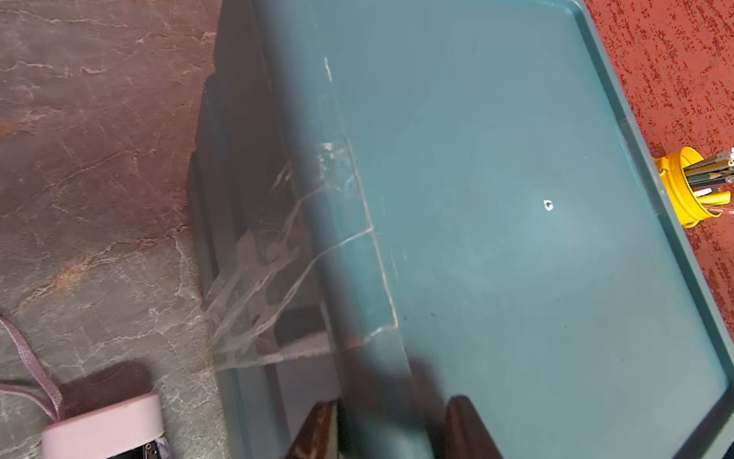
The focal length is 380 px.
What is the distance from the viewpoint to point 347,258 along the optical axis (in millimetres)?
95

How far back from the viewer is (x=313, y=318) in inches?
4.03

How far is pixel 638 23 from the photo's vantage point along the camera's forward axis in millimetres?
622

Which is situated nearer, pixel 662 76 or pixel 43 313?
pixel 43 313

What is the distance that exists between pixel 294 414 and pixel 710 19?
775mm

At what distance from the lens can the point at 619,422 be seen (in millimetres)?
133

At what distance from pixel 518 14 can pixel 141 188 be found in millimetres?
272

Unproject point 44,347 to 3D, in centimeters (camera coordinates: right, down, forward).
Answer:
(-19.0, 6.4, 24.7)

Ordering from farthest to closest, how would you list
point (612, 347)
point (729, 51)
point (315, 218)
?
point (729, 51), point (612, 347), point (315, 218)

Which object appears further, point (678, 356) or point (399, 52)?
point (678, 356)

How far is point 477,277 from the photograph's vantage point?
0.391 feet

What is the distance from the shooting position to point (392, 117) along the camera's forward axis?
0.12 metres

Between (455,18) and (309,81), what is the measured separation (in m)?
0.08

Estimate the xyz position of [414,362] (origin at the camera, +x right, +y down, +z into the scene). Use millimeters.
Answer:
(12, 31, 99)

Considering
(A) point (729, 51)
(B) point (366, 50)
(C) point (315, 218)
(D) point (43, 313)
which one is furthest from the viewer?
(A) point (729, 51)

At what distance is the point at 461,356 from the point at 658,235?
0.458ft

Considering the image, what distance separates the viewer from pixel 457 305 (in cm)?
11.2

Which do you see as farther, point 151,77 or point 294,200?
point 151,77

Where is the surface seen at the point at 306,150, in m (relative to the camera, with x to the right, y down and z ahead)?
(-0.016, -0.020, 0.101)

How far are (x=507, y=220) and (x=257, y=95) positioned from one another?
0.09 m

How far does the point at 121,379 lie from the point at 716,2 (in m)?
0.84

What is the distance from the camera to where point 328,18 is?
117mm

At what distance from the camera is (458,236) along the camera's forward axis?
12.0cm
